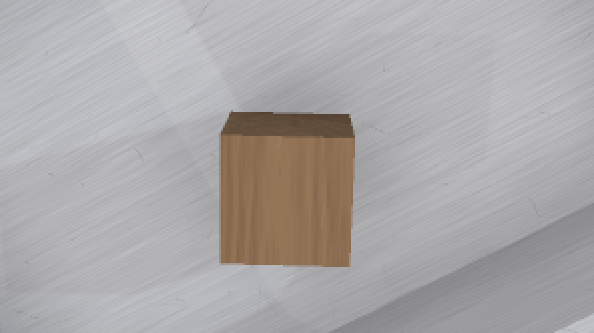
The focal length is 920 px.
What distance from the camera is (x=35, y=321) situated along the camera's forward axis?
1.162ft

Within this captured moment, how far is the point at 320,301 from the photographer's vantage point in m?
0.351

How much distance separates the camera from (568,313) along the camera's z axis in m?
0.273

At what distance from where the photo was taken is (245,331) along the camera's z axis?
0.354 meters

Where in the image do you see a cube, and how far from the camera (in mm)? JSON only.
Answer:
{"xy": [285, 189], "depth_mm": 296}

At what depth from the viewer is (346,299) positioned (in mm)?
350

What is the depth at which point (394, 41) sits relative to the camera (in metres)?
0.328

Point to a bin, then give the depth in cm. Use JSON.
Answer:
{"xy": [87, 103], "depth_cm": 33.4}
